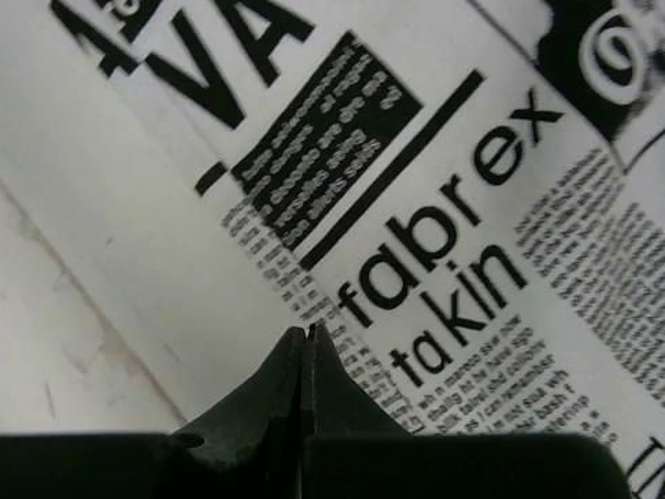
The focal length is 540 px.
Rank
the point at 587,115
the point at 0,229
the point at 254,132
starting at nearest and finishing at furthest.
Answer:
the point at 587,115, the point at 254,132, the point at 0,229

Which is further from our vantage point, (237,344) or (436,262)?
(237,344)

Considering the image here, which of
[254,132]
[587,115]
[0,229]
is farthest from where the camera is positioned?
[0,229]

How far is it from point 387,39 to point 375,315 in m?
0.097

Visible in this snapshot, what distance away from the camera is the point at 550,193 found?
6.81 inches

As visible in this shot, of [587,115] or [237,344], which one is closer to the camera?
[587,115]

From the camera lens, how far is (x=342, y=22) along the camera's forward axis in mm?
193

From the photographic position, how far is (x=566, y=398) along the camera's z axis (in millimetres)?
177

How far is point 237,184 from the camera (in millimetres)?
215

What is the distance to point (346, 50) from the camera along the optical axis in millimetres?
193

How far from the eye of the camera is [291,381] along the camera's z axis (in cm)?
10.1

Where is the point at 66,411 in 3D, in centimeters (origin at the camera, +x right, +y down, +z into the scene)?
(-13.1, 8.0, 26.1)

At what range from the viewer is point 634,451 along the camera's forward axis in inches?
6.72

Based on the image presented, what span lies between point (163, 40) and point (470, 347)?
17.0cm

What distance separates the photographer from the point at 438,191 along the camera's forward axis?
18.6 cm

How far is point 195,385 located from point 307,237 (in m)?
0.085

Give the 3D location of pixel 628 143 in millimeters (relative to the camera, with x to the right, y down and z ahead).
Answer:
(89, -32, 164)

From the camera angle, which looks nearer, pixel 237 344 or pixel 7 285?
pixel 237 344

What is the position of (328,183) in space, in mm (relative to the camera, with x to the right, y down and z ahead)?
(-2, -24, 200)

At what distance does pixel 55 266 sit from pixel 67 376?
54 millimetres

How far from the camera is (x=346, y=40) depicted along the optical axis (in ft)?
0.633

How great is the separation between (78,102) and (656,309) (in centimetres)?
24.0

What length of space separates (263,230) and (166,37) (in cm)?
8.9
